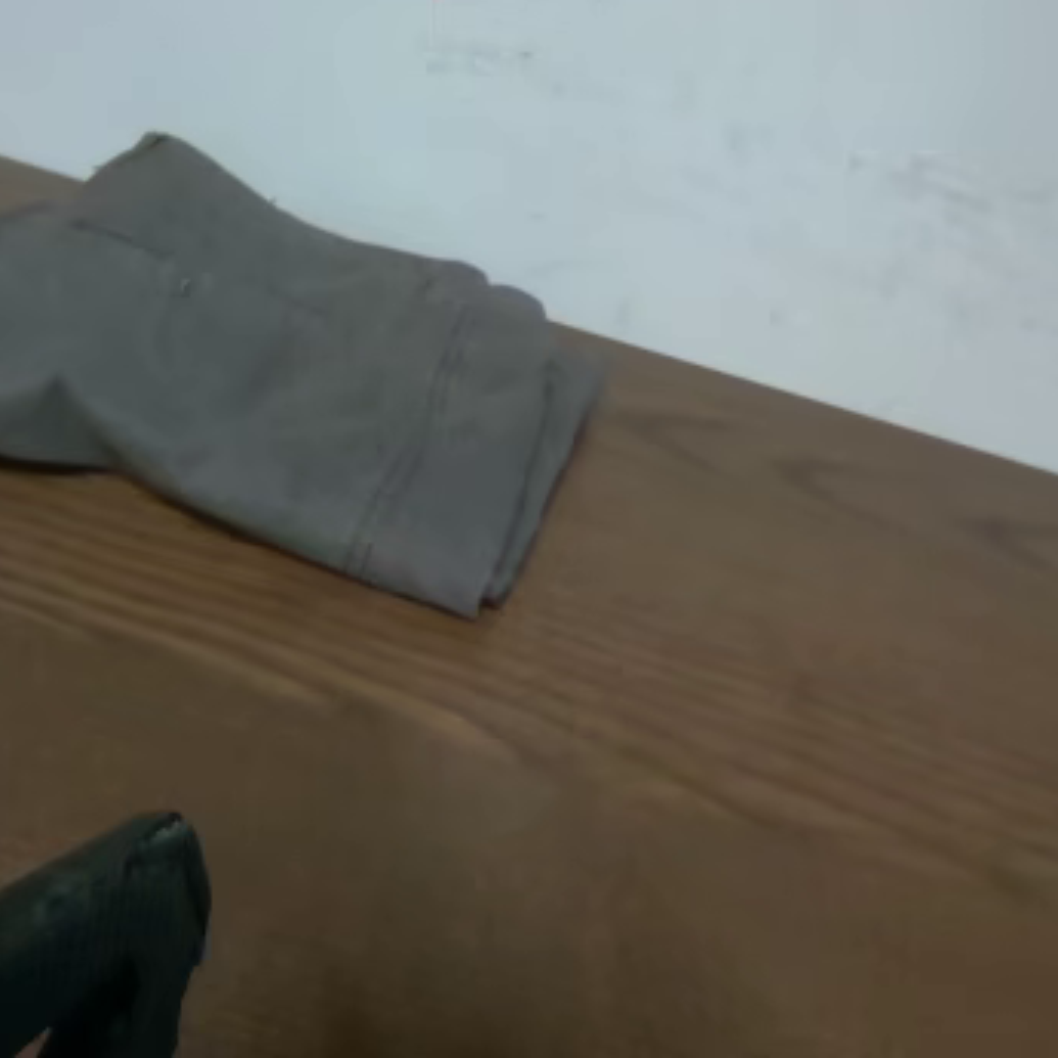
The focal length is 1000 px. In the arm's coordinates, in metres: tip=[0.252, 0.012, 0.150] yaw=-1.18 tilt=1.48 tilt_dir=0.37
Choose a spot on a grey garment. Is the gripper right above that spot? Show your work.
Grey garment: at (142, 332)
Where the gripper would land: below the image
Error right in the image ≈ -0.189 m
Error up in the image ≈ 0.314 m
Image right, in the arm's axes = (cos(yaw), sin(yaw)) = (cos(-1.18), sin(-1.18)) = (0.381, -0.925)
Image up, in the arm's axes = (-sin(yaw), cos(yaw)) = (0.925, 0.381)
Move = error right × image right + error up × image up = -0.189 × (0.381, -0.925) + 0.314 × (0.925, 0.381) = (0.218, 0.294) m
Goal = tip + move = (0.252, 0.012) + (0.218, 0.294) = (0.470, 0.306) m
Distance to move = √(0.218² + 0.294²) = 0.366 m
Lined up (within 0.02 m)? 0.366 ≥ 0.02, so no
